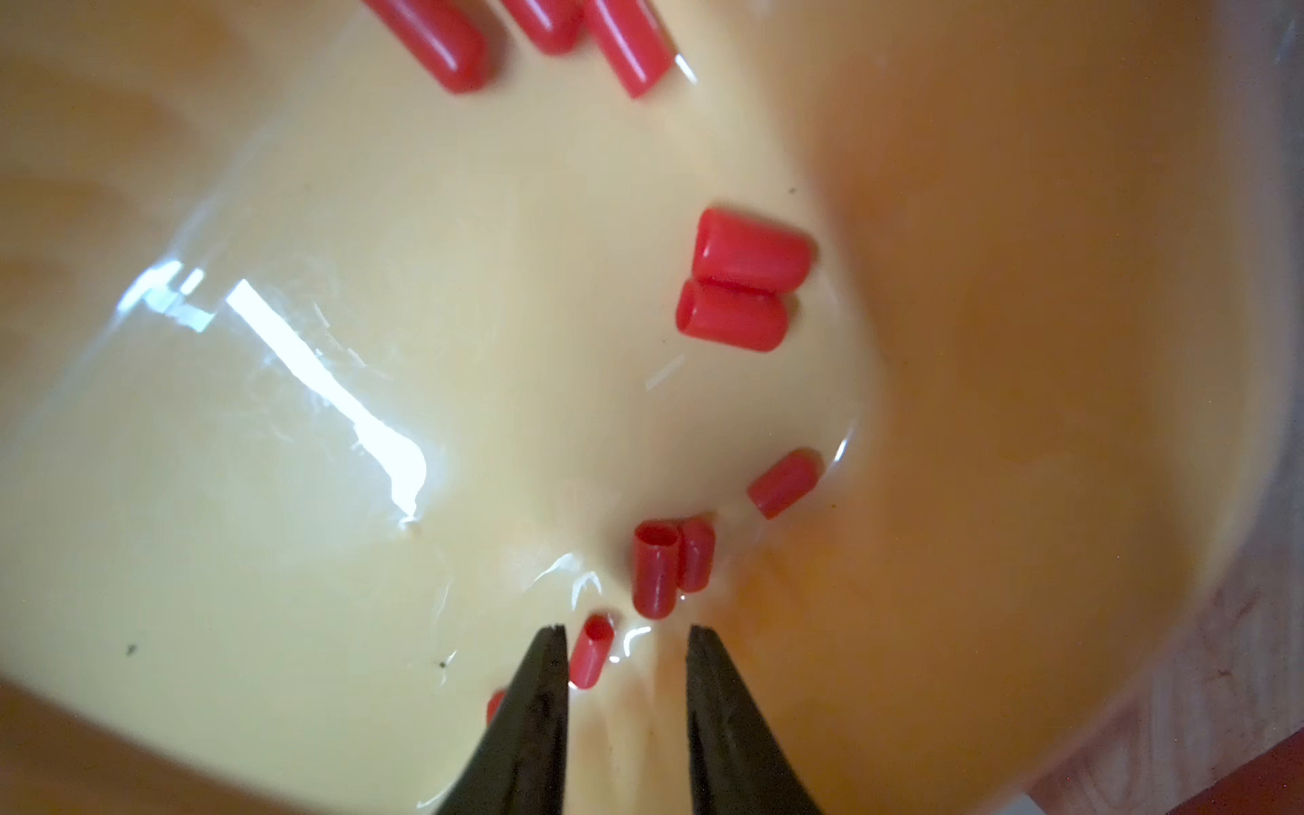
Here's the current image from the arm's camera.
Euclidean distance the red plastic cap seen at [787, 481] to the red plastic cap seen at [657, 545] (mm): 37
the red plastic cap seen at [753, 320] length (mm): 25
